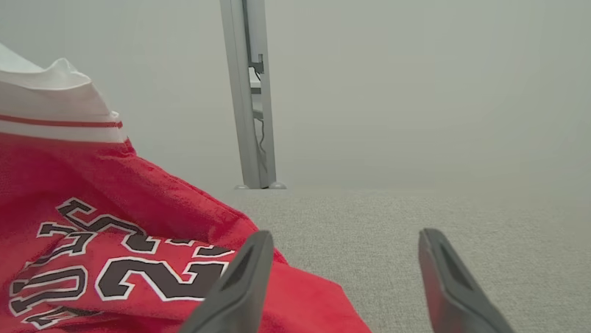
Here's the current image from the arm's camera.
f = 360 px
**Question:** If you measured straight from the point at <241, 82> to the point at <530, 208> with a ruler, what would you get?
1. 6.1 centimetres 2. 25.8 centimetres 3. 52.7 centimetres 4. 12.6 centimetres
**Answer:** 3.

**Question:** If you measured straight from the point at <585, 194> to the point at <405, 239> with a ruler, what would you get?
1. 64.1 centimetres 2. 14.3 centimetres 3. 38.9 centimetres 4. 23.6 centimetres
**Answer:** 1.

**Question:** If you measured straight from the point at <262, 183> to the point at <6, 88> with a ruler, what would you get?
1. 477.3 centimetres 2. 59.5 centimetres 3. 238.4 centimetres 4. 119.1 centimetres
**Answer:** 2.

